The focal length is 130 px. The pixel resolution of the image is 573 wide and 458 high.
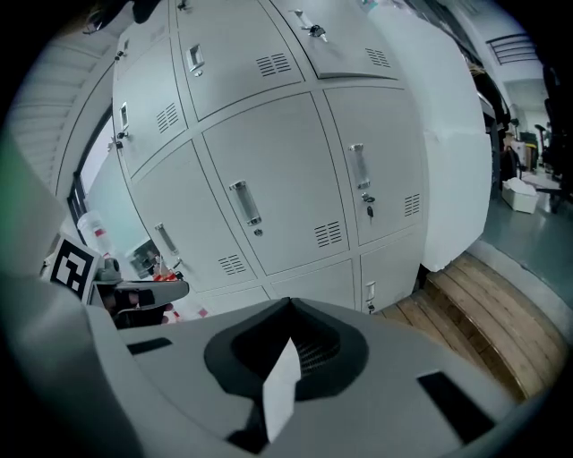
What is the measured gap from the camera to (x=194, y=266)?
396 mm

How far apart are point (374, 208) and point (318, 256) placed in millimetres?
218

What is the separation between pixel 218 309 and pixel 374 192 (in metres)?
0.707

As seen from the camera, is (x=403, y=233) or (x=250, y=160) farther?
(x=403, y=233)

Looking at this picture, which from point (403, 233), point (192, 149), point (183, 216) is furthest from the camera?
point (403, 233)

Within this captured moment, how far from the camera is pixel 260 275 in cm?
41.2

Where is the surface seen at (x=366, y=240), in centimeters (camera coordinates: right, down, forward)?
(24.2, 3.7, 38.6)

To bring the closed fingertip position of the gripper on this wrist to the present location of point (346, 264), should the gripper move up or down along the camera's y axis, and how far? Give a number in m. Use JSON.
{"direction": "down", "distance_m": 0.064}

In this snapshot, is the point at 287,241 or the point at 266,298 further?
the point at 266,298

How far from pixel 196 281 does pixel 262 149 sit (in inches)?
19.13

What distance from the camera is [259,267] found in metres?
0.401

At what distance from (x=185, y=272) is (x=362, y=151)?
0.673 m

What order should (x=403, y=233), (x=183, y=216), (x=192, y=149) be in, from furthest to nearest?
1. (x=403, y=233)
2. (x=183, y=216)
3. (x=192, y=149)

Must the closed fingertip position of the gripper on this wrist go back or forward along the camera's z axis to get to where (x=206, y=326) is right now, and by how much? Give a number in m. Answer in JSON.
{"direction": "back", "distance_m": 0.050}

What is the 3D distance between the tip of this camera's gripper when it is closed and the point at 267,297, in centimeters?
40.0

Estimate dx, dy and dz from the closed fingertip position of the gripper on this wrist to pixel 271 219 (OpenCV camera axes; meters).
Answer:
(-0.038, -0.076, 0.246)

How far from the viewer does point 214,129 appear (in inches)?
10.41

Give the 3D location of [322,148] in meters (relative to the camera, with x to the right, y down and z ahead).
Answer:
(0.083, -0.196, 0.296)

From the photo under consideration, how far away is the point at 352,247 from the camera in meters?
0.392

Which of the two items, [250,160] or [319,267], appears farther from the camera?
[319,267]

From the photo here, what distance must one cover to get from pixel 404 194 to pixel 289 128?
386mm

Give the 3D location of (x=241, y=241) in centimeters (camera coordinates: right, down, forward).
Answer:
(-13.5, 3.9, 37.1)

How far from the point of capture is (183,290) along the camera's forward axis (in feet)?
0.566

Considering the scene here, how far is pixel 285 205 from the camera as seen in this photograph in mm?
341

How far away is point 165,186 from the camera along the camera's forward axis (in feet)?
0.991

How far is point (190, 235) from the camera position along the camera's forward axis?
35.9 centimetres

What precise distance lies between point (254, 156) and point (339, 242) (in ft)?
1.083
